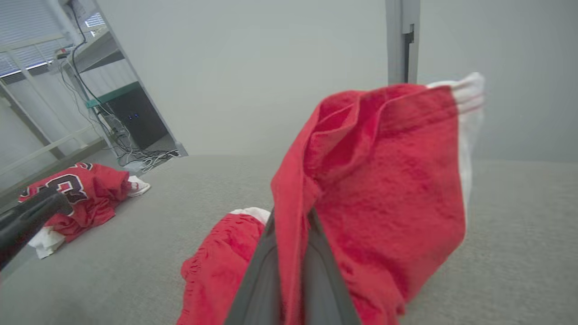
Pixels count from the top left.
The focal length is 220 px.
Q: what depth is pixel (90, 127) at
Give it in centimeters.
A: 256.5
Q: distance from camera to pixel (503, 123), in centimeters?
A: 45.6
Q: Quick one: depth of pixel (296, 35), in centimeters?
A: 56.3
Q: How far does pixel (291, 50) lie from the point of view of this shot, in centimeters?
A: 59.1
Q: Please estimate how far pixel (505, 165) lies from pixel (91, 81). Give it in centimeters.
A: 283.4
